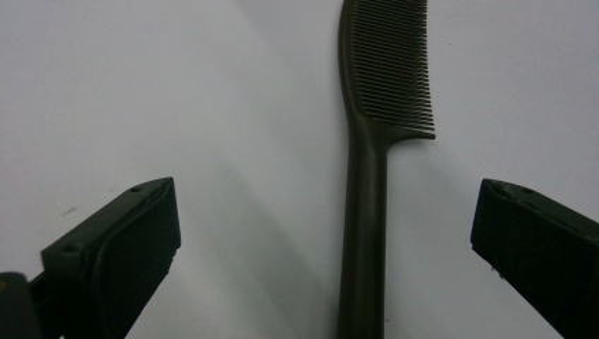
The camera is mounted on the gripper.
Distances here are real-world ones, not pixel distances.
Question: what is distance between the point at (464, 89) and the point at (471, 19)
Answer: 49 millimeters

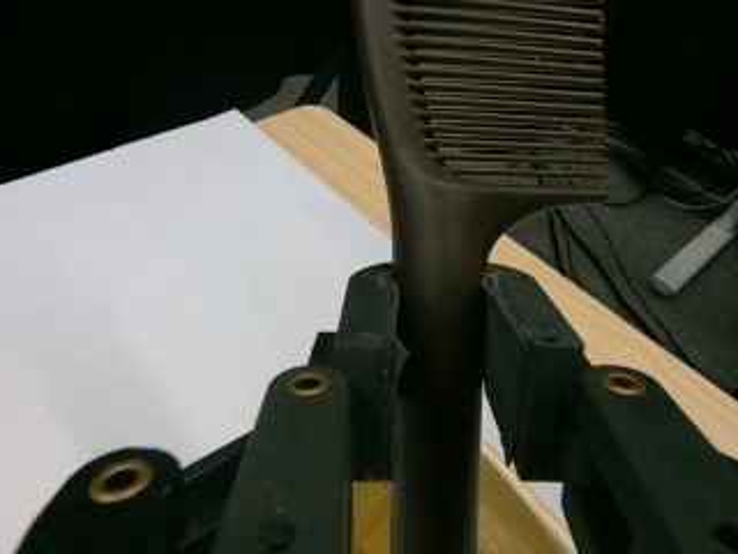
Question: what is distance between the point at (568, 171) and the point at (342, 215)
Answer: 324 millimeters

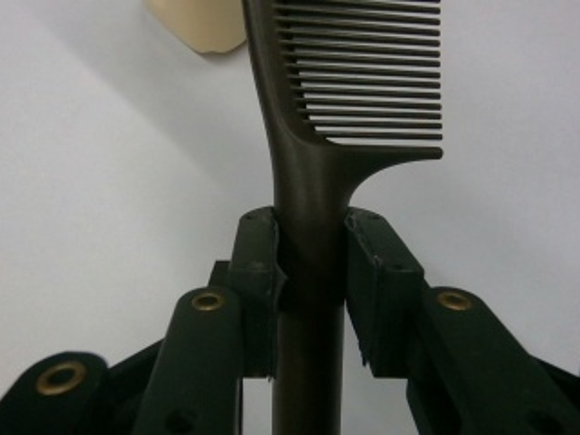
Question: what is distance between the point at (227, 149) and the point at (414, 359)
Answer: 156 millimeters

